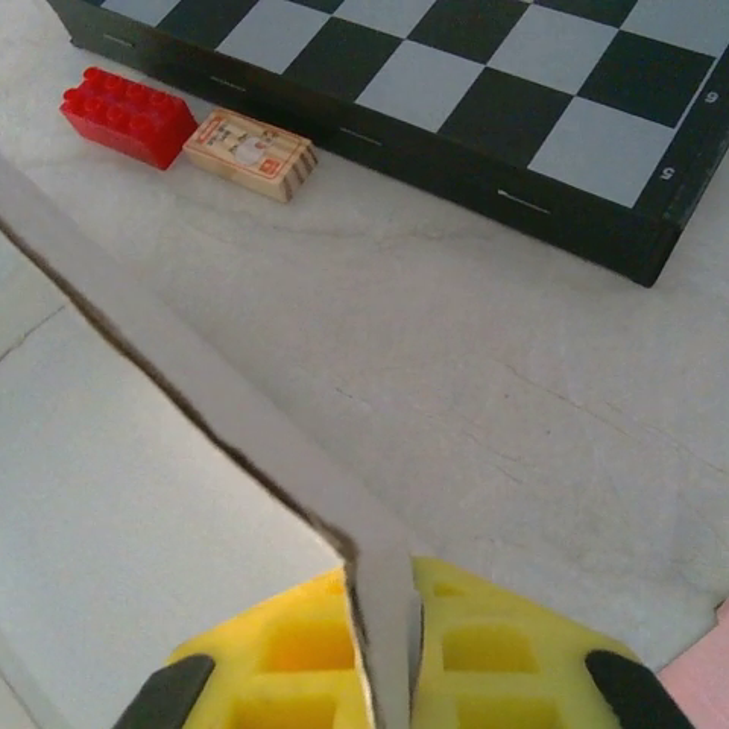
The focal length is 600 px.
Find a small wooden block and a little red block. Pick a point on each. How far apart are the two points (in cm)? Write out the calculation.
Small wooden block: pixel (265, 158), depth ≈ 27.7 cm
Little red block: pixel (116, 113), depth ≈ 29.1 cm
Difference in the image plane ≈ 8.1 cm
Depth difference = 29.1 − 27.7 = 1.4 cm
Total distance = √(difference in the image plane² + depth difference²) = √(8.1² + 1.4²) = 8.2 cm
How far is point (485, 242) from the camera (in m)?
0.259
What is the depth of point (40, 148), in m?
0.324
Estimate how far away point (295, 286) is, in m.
0.265
